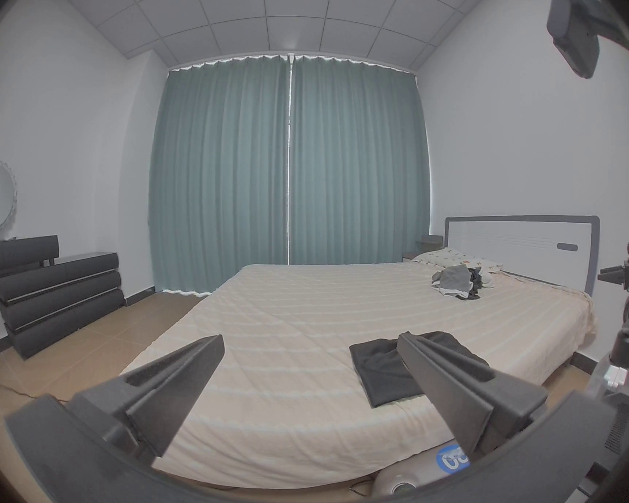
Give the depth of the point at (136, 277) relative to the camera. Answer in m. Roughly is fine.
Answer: 1.6 m
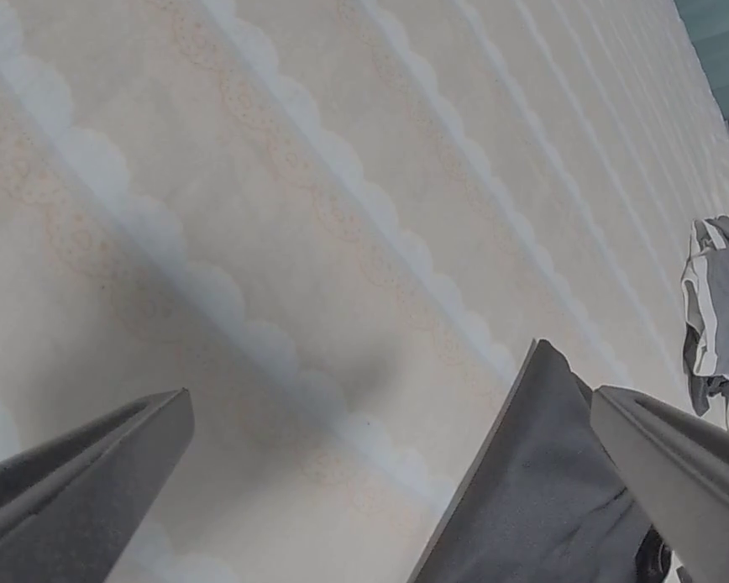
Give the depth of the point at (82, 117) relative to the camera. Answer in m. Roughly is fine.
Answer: 0.1 m
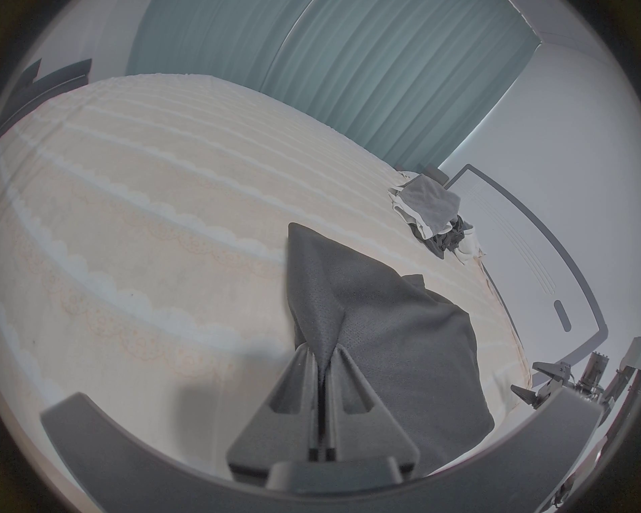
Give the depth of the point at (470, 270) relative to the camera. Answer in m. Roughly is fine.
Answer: 0.6 m
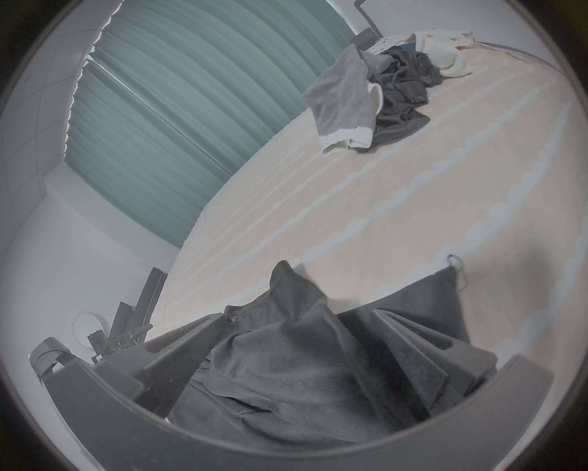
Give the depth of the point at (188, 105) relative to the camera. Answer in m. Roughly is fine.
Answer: 1.0 m
